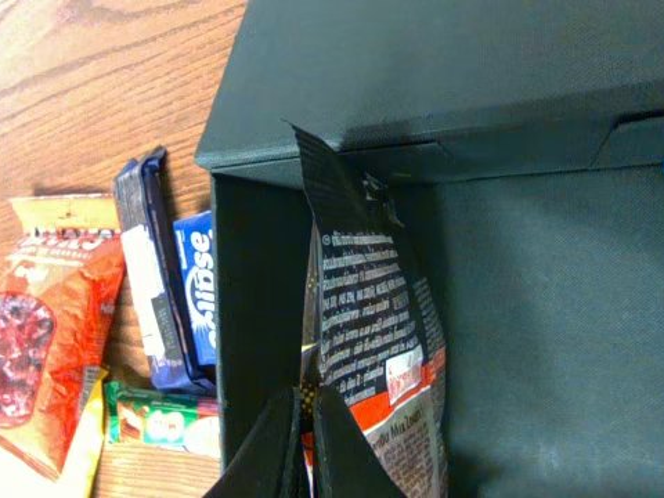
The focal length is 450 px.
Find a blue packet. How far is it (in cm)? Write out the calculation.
Pixel: (194, 235)
Edges: (192, 217), (207, 366)
Size in pixels = √((207 − 192)² + (366 − 217)²) = 150 px
True size ≈ 7.7 cm
Depth = focal length × true size / size in pixels = 450 × 7.7 / 150 = 23.1 cm
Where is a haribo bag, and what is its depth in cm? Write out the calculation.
Pixel: (49, 302)
Edges: (13, 453), (73, 197)
Size in pixels = √((73 − 13)² + (453 − 197)²) = 263 px
True size ≈ 16.0 cm
Depth = focal length × true size / size in pixels = 450 × 16.0 / 263 = 27.4 cm
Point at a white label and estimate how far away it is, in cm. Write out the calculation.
Pixel: (139, 248)
Edges: (135, 227), (160, 357)
Size in pixels = √((160 − 135)² + (357 − 227)²) = 132 px
True size ≈ 7.4 cm
Depth = focal length × true size / size in pixels = 450 × 7.4 / 132 = 25.2 cm
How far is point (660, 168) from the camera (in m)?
0.16
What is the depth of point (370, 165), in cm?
15.4
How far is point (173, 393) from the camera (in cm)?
26.1
